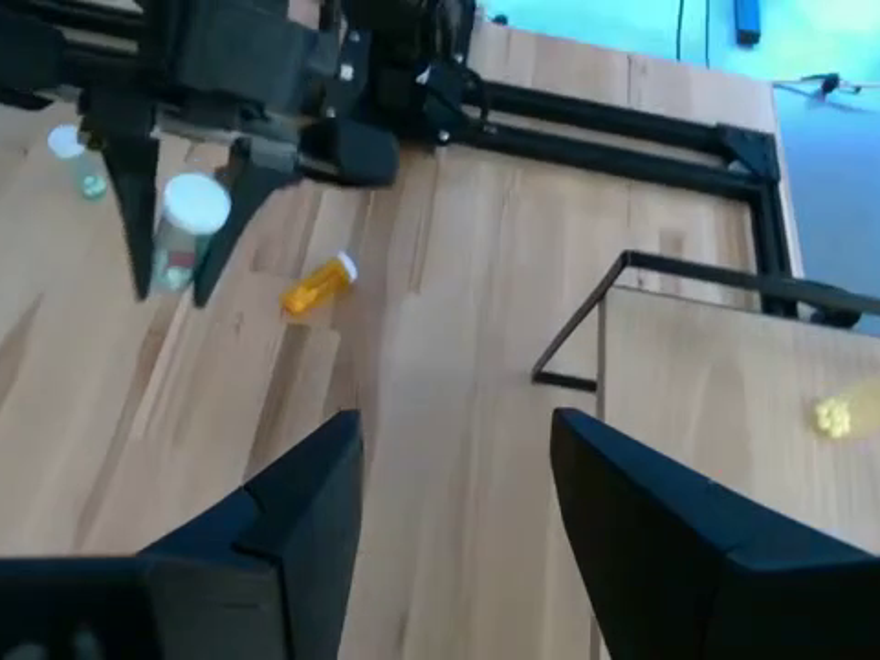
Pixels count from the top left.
How much approach distance remains between the fingertips and the white bottle at [198, 204]?

14.6 cm

how much do i slide the jaws over and up or down so they're lined up on the white bottle at [198, 204]

9.6 cm to the left; 2.0 cm up

distance gripper fingertips→the yellow bottle at [336, 274]?

37.9 cm

